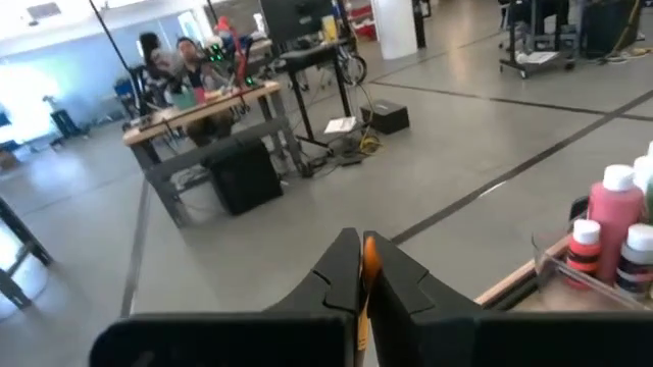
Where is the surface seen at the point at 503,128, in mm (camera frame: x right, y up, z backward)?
(1445, 480, -2727)

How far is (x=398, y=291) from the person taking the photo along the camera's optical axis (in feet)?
0.219

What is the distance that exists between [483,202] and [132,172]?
13.396 ft

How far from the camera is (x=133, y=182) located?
3.879 meters

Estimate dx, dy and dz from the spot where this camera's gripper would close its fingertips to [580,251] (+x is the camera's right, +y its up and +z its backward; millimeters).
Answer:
(316, -65, -316)

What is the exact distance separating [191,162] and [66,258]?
1.374 metres

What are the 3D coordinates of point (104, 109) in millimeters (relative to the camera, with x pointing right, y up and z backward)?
(-3312, 1138, -4822)

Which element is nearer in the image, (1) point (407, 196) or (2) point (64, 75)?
(1) point (407, 196)

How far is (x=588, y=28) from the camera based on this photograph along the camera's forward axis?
345.3cm

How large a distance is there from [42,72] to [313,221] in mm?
4607

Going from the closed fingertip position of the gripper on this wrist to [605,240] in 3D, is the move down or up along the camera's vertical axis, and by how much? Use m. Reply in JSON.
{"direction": "down", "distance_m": 0.049}

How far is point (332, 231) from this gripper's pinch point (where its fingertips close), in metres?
2.039

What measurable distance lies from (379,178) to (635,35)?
3279 millimetres

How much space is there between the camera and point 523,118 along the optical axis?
2772mm

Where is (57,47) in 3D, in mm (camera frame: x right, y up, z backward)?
(-3623, 1859, -4359)

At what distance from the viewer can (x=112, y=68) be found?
4683 millimetres

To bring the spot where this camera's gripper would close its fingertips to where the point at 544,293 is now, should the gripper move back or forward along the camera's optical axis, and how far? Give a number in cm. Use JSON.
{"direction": "forward", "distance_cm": 35.1}

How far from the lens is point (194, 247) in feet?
7.812

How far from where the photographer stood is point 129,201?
3431mm

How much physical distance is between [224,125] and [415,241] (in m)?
2.079

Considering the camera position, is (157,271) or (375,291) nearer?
(375,291)

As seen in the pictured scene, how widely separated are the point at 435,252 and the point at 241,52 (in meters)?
2.136

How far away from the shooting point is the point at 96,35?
4471 millimetres

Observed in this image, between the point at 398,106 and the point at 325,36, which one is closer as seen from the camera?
the point at 325,36

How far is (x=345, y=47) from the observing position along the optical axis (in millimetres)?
2989

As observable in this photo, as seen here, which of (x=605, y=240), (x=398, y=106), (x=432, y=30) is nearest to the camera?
(x=605, y=240)

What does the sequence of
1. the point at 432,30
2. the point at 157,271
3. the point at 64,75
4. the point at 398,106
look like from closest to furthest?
1. the point at 157,271
2. the point at 398,106
3. the point at 64,75
4. the point at 432,30
